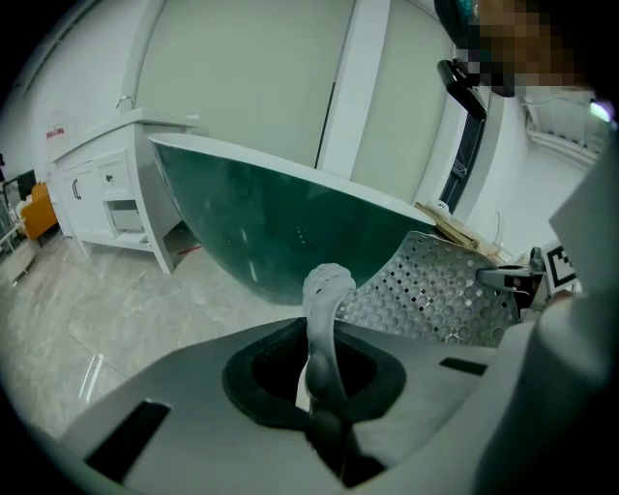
Query: Depth to the surface at <411, 176>, please.
Result: 115.2 cm
Query: What's the depth to the surface at <293, 119>?
Result: 81.7 cm
Query: Tell me the distance from the viewpoint to the surface at <390, 165>.
Result: 107.7 cm
Query: Which one is closer up, the surface at <366, 170> or the surface at <348, 142>?
Result: the surface at <348, 142>
Query: Which is nearer to us in this shot, the surface at <215, 132> or the surface at <364, 176>?
Result: the surface at <215, 132>
Query: I want to know how far the surface at <293, 119> is from the surface at <364, 176>.
Result: 69.5 cm
